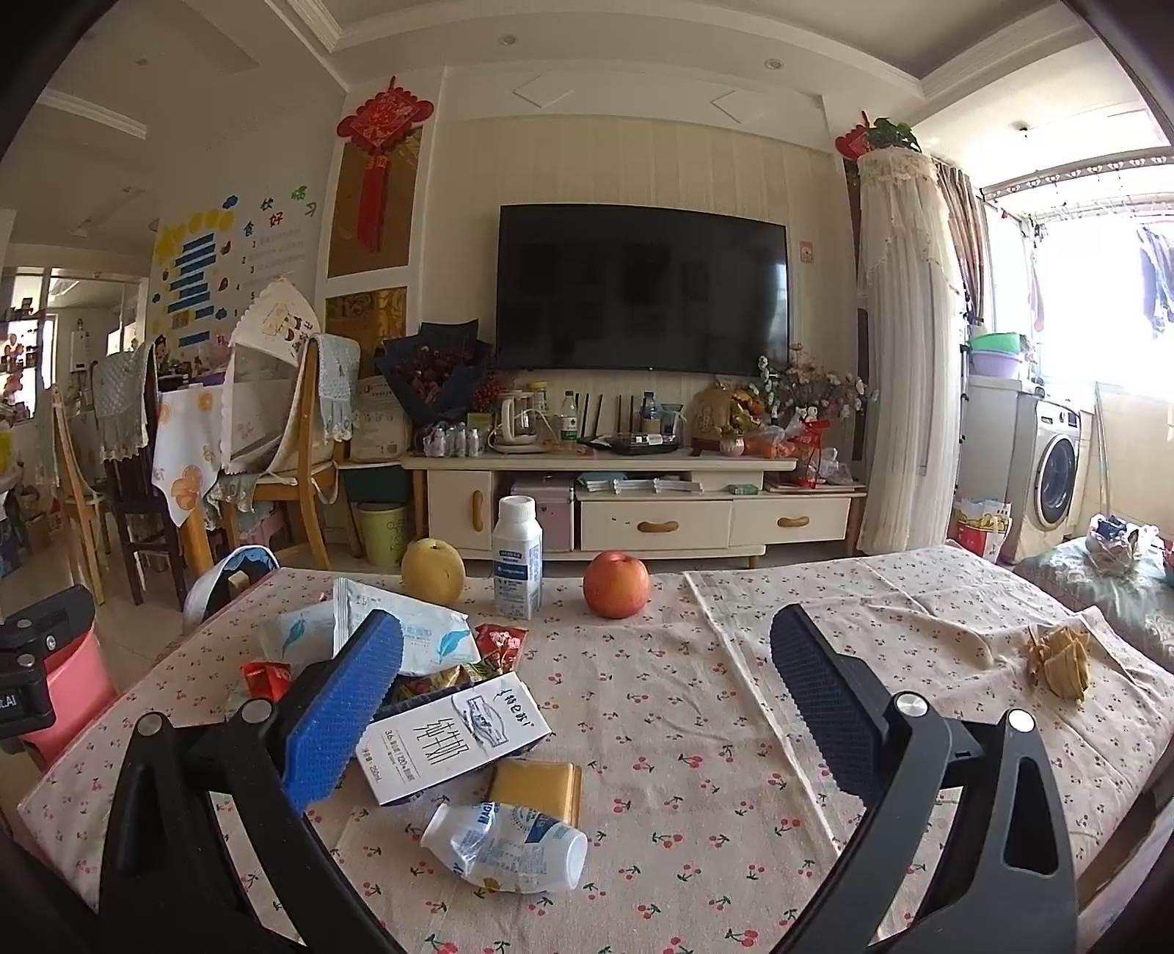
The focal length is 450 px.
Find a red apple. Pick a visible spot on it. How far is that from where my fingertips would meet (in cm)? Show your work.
Where the fingertips would meet: pixel (594, 611), depth ≈ 12.9 cm
Red apple: pixel (617, 584), depth ≈ 49.1 cm
Forward = object depth - fingertip depth = 49.1 - 12.9 = 36.2 cm
Right of the fingertips ≈ 2.9 cm
Down from the fingertips ≈ 7.2 cm
Straight-line distance = √(forward² + right² + down²) = √(36.2² + 2.9² + 7.2²) = 37.0 cm
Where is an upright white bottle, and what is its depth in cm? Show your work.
Location: (518, 558)
Edges: (492, 557), (542, 557)
Span in the image = 542 - 492 = 50 px
Real span ≈ 5.5 cm
Depth = focal length × real span / span in the image = 450 × 5.5 / 50 = 49.5 cm
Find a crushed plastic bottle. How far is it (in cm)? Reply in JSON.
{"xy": [507, 848], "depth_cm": 18.9}
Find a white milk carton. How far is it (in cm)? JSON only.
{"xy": [456, 734], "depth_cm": 25.5}
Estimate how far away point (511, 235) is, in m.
1.599
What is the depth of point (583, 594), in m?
0.519
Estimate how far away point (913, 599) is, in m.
0.484
